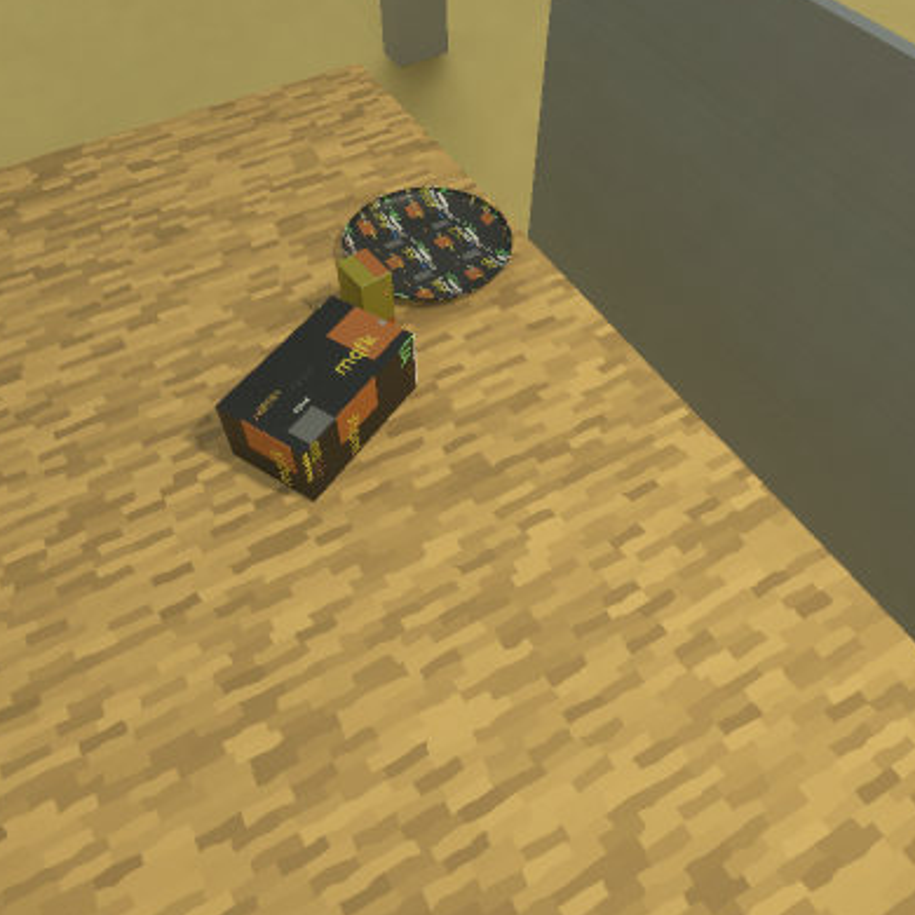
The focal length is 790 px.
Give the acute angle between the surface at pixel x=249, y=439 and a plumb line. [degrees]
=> 1
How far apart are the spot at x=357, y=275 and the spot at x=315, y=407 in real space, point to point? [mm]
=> 146
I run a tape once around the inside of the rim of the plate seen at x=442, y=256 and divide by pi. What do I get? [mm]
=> 171
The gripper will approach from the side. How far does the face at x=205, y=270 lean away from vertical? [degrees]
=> 90
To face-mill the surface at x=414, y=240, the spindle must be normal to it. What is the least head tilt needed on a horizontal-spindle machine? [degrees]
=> 90
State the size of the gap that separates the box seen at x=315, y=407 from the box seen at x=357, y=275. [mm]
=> 17
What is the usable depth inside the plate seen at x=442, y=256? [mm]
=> 16
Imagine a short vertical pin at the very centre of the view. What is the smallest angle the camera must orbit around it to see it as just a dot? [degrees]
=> 35
